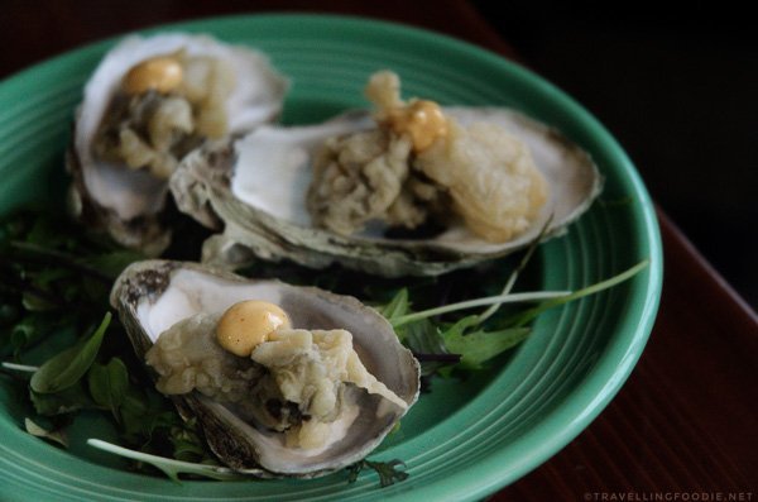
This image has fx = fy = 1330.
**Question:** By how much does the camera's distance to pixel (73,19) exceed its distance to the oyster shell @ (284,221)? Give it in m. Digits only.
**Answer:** 0.109

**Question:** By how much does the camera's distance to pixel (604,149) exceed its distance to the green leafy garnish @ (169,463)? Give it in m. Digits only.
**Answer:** 0.072

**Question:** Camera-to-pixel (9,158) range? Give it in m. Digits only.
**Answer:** 0.390

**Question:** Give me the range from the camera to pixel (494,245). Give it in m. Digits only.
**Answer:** 0.353

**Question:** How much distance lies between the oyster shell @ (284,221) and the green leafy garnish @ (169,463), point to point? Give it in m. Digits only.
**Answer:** 0.082

